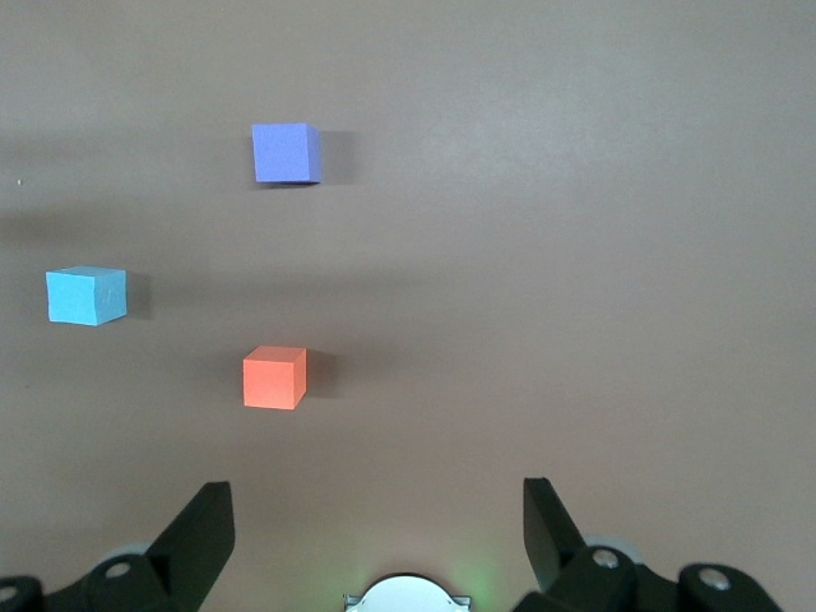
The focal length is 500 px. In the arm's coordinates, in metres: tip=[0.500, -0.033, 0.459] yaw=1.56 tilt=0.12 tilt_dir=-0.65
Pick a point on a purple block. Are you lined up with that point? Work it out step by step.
Purple block: pixel (286, 153)
Where the gripper would land: (424, 278)
Offset right in the picture ≈ -0.146 m
Offset up in the picture ≈ 0.146 m
Picture right, in the arm's axes = (cos(yaw), sin(yaw)) = (cos(1.56), sin(1.56)) = (0.011, 1.000)
Picture up, in the arm's axes = (-sin(yaw), cos(yaw)) = (-1.000, 0.011)
Move = offset right × picture right + offset up × picture up = -0.146 × (0.011, 1.000) + 0.146 × (-1.000, 0.011) = (-0.148, -0.144) m
Target = tip + move = (0.500, -0.033) + (-0.148, -0.144) = (0.352, -0.177) m
Length of the move = √((-0.148)² + (-0.144)²) = 0.206 m
Lined up (within 0.02 m)? 0.206 ≥ 0.02, so no
